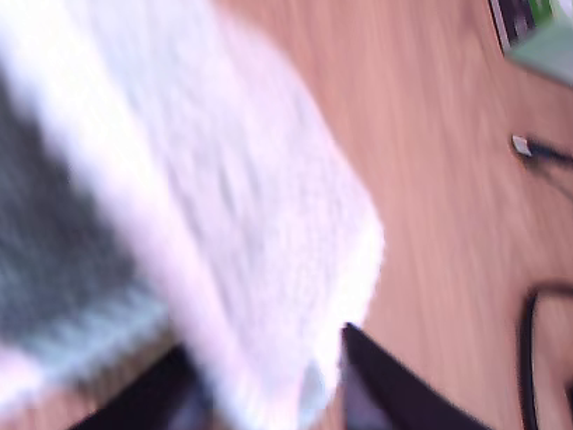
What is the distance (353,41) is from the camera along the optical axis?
0.249m

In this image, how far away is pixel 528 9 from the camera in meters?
0.309

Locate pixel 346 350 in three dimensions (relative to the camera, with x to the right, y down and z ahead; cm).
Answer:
(1.1, 2.5, 11.9)

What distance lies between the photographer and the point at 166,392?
9.9 cm

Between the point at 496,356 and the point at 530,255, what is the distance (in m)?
0.056

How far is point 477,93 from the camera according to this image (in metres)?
0.291

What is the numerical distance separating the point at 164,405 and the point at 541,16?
0.277 m

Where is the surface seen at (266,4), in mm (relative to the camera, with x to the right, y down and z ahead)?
(-7, -75, 225)

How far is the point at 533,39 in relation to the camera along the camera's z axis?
0.309m

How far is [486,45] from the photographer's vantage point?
1.025ft

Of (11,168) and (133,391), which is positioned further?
(11,168)

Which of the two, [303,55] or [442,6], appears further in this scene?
[442,6]

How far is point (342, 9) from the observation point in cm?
25.2

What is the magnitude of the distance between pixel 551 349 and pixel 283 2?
170 mm

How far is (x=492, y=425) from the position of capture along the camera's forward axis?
21.9cm

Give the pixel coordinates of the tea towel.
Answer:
(229, 223)

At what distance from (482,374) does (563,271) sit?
3.29 inches

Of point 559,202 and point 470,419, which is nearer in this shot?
point 470,419
